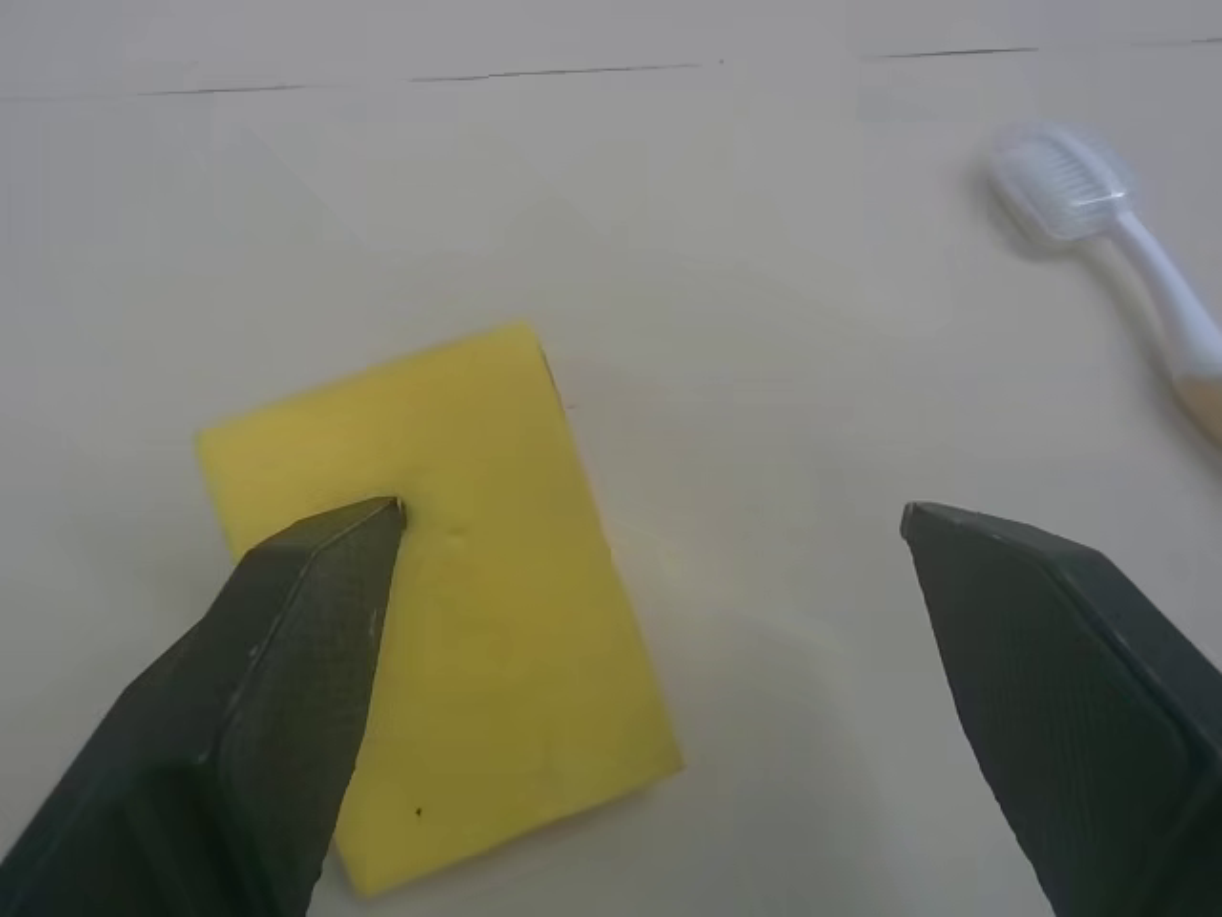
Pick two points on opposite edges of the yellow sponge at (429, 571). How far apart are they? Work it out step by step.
Actual size ≈ 6.7 cm
Endpoints: (359, 375), (524, 833)
Size in pixels = √((524 - 359)² + (833 - 375)²) = 487 px
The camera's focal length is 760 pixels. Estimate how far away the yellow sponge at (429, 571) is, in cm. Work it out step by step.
Distance = focal length · actual size / size in pixels = 760 · 6.7 / 487 = 10.5 cm
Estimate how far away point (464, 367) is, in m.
0.110
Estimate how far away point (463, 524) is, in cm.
10.5
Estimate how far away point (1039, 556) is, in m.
0.072
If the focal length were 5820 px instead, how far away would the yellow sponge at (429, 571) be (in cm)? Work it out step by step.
Distance = focal length · actual size / size in pixels = 5820 · 6.7 / 487 = 80.1 cm
